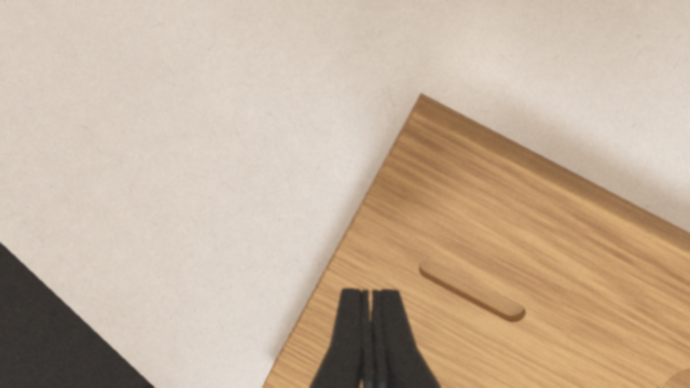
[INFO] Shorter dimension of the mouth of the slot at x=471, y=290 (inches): 0.4
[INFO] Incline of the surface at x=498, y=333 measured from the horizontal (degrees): 0
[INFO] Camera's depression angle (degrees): 62
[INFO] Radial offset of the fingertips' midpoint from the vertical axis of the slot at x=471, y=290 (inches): 1.4
